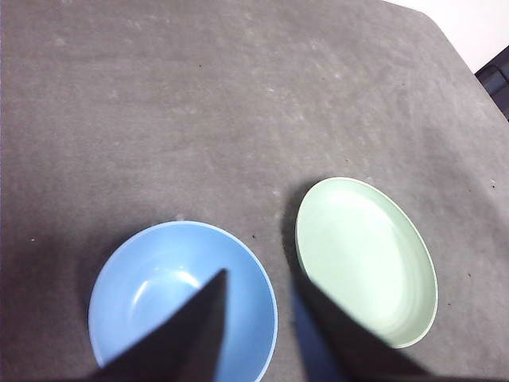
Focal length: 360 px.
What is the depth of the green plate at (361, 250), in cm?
39.9
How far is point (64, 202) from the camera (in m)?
0.30
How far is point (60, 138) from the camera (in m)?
0.33
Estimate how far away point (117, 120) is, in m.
0.37
